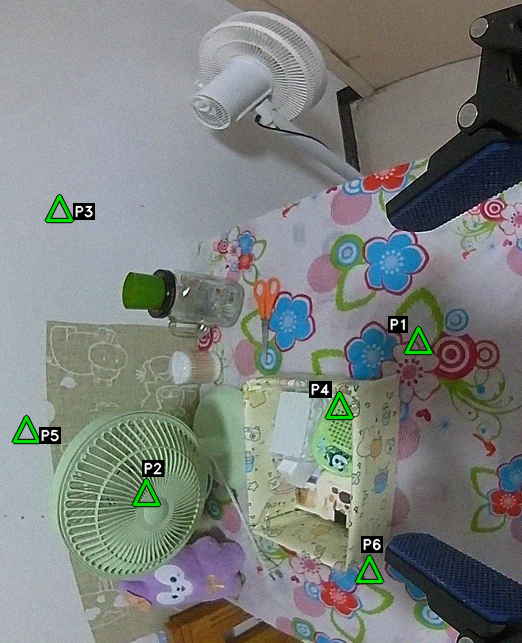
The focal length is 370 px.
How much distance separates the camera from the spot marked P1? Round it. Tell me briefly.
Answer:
Around 37 centimeters.
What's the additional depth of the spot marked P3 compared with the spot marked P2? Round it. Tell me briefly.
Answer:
Roughly 19 centimeters.
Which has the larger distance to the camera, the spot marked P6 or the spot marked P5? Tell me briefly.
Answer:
The spot marked P5, by depth.
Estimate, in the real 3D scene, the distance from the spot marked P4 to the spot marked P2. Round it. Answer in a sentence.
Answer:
It's about 24 centimeters.
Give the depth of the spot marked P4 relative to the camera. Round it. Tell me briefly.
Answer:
Approximately 39 centimeters.
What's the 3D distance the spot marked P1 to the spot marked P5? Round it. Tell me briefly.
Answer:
About 55 centimeters.
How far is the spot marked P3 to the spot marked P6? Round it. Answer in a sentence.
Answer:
My estimate is 73 centimeters.
